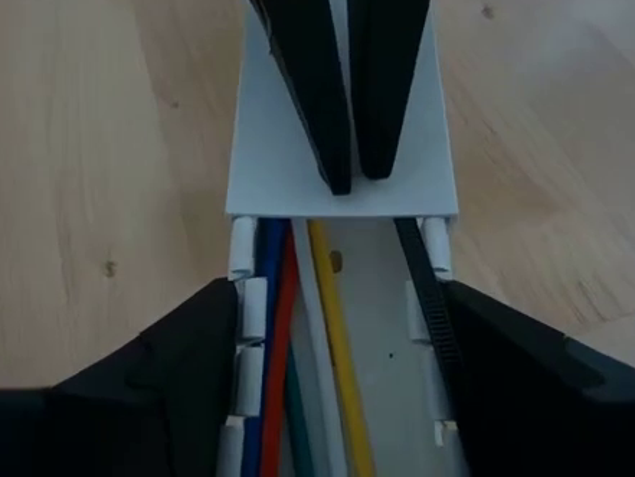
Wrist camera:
To reach the white slotted channel at x=379, y=283, the hand has to go right.
Measured along the approach axis, the fingertips are short of the white slotted channel at x=379, y=283 by 0.031 meters.
